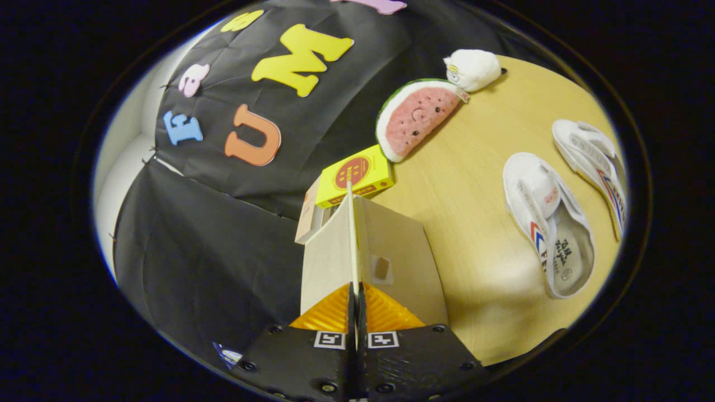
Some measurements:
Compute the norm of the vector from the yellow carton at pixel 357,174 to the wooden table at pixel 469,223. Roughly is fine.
36cm
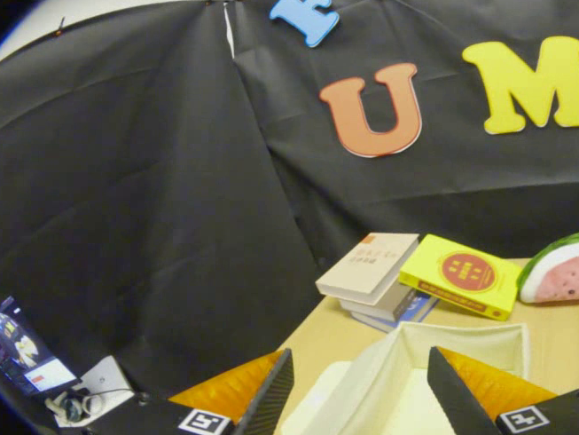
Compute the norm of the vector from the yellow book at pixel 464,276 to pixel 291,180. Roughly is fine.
74cm
